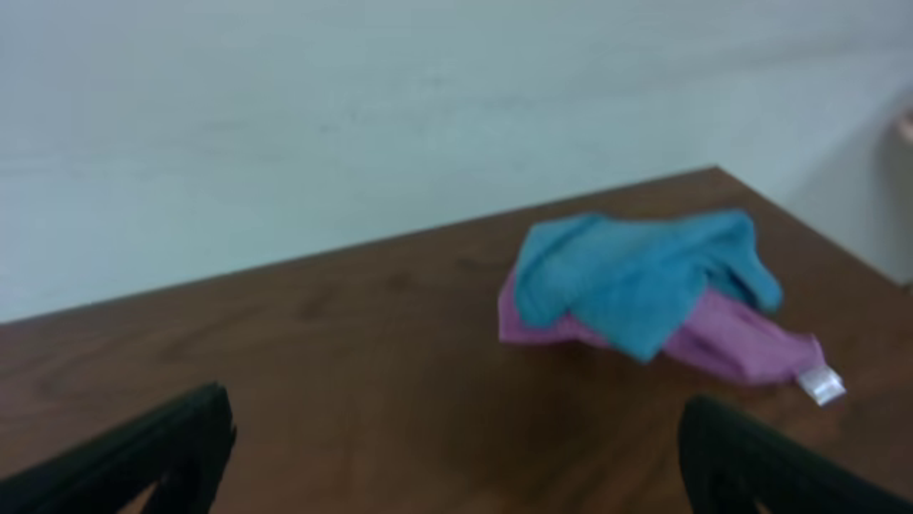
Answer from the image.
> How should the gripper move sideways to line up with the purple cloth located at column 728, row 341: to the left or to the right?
right
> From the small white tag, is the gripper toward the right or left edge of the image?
left
